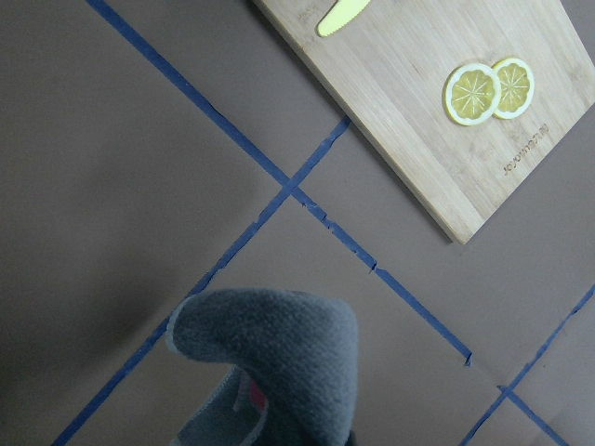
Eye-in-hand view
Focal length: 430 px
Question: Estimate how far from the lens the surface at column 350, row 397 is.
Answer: 16.6 cm

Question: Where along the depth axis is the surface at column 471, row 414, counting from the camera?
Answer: 53.9 cm

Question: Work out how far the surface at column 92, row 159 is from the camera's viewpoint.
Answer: 35.5 cm

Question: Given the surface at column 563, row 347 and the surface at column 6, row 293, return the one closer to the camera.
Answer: The surface at column 6, row 293

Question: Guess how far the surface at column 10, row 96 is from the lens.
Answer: 32.9 cm

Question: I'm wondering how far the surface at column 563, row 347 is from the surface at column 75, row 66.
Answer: 63.5 cm

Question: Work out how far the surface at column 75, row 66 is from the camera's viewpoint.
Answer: 33.8 cm

